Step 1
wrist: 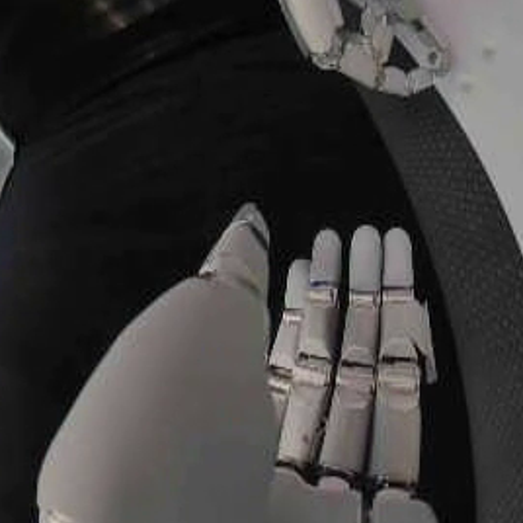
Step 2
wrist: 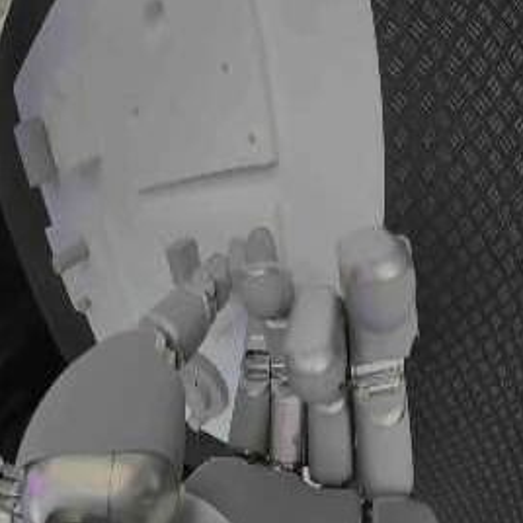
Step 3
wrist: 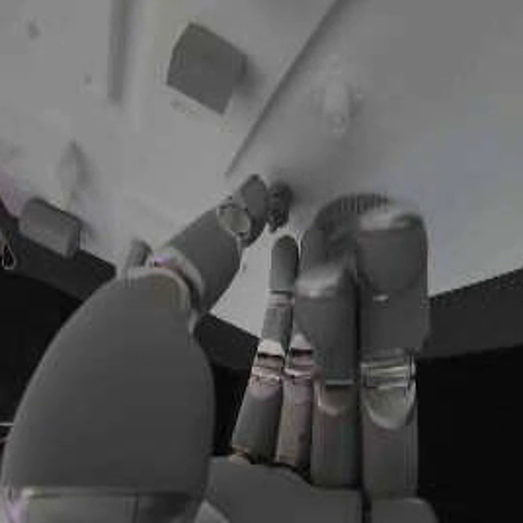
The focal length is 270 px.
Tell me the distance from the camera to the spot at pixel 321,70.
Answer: 9.2 cm
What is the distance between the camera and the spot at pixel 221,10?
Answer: 7.3 cm
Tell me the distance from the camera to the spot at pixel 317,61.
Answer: 8.9 cm
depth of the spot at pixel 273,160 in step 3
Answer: 13.1 cm
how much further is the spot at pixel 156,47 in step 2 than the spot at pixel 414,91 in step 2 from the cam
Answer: 3.1 cm
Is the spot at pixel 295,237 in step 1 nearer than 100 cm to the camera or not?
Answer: yes
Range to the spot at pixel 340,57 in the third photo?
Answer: 8.6 cm
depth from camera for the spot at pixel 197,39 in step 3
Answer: 7.7 cm
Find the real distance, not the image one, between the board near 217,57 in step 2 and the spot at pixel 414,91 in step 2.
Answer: 8.9 cm
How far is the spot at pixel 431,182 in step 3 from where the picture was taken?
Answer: 11.4 cm
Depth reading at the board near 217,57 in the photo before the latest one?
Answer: 11.7 cm
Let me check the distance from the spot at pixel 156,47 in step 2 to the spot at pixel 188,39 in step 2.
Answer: 2.3 cm
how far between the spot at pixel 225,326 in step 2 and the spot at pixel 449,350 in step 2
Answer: 14.3 cm
